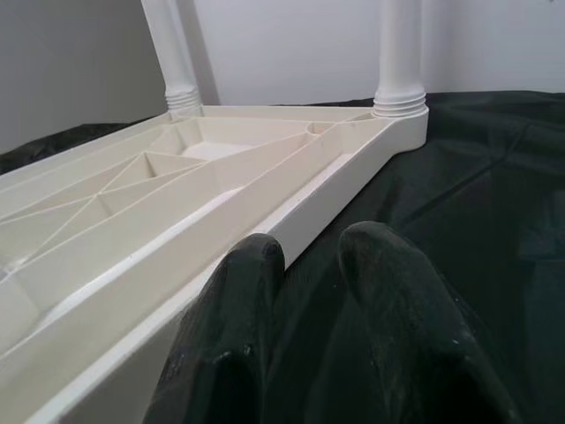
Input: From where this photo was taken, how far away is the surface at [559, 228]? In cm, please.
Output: 17.6
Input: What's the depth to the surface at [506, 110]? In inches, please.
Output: 12.6
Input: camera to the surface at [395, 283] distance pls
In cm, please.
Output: 6.9
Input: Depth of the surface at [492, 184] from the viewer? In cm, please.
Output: 22.3
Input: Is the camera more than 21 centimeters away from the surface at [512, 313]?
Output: No.
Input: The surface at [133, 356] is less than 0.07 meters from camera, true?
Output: No.
